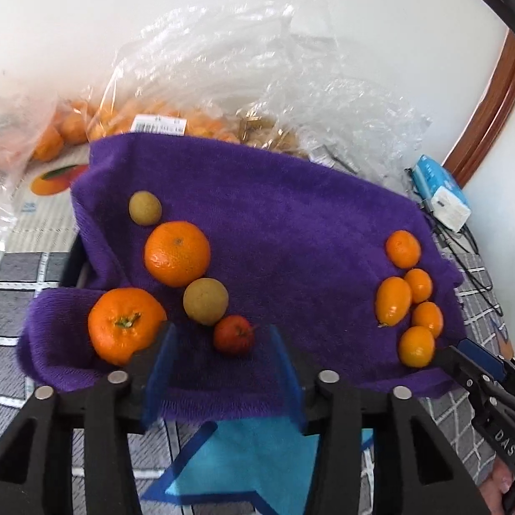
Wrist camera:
Q1. What width must the gripper clear to close on the small red fruit located at (233,335) in inches? Digits only.
A1. 0.9

Q2. How far is it from the small red fruit located at (233,335) over to the purple towel located at (289,223) in inches? Digits only.
A2. 4.8

Q3. Hey, which is nearer the camera, the purple towel located at (289,223) or the small red fruit located at (233,335)?
A3. small red fruit

